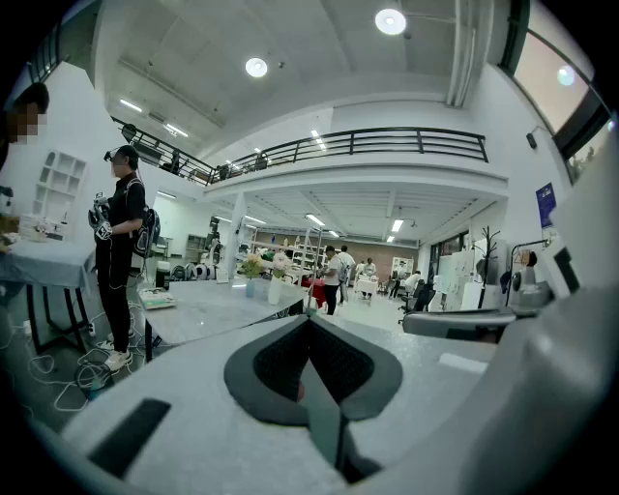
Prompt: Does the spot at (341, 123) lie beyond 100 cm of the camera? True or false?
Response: True.

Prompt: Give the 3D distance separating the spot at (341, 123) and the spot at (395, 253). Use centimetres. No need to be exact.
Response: 538 cm.

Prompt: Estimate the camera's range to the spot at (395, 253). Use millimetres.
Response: 5863 mm.

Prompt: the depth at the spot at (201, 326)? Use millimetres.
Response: 464 mm.

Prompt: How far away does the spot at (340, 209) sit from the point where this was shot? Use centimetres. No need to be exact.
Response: 439 cm.

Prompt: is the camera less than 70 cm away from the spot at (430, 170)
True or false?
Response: False.

